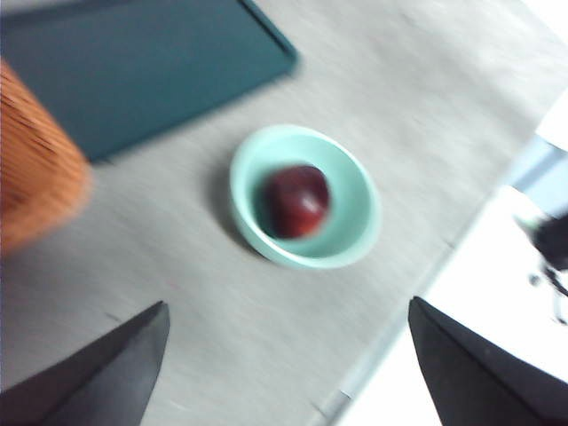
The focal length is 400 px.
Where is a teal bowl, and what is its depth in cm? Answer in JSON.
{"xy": [346, 237], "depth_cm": 33.1}
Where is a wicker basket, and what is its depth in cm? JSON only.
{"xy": [44, 169], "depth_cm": 24.6}
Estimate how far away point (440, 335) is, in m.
0.098
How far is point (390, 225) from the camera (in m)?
0.401
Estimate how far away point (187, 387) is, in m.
0.269
